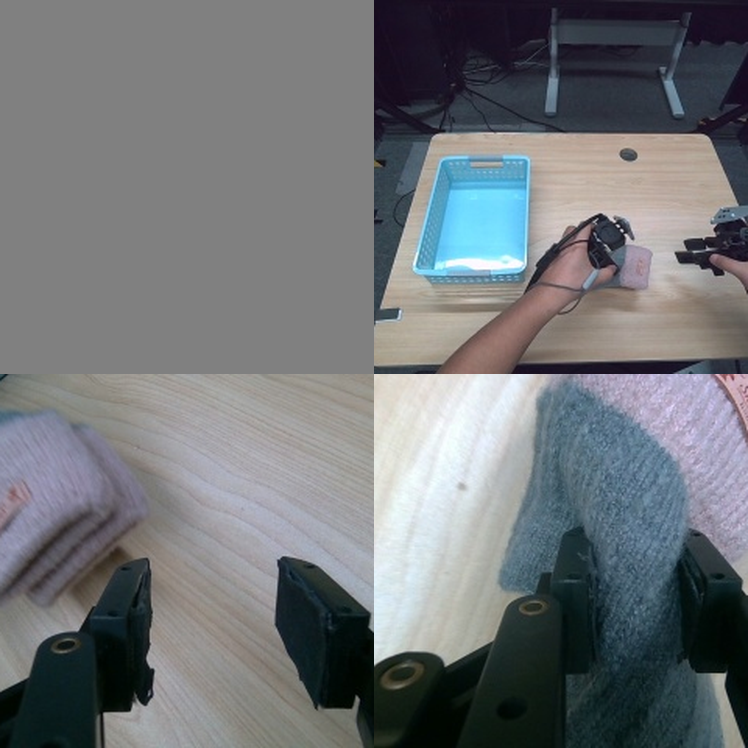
The range from the camera to the spot at pixel x=521, y=393 is 169 millimeters.
The depth of the spot at pixel x=518, y=440 is 167 millimeters.
The camera depth at the spot at pixel x=458, y=405 is 169 millimeters.
As the crow flies, the spot at pixel x=458, y=405 to the spot at pixel x=429, y=476 is 37 millimeters.
Relative to the camera, the spot at pixel x=429, y=476 sits at a depth of 167 millimeters.
The estimated distance from the spot at pixel x=686, y=731 to the spot at pixel x=521, y=393 is 161 millimeters.
Looking at the spot at pixel x=403, y=435 and the spot at pixel x=702, y=656, the one further back is the spot at pixel x=403, y=435.
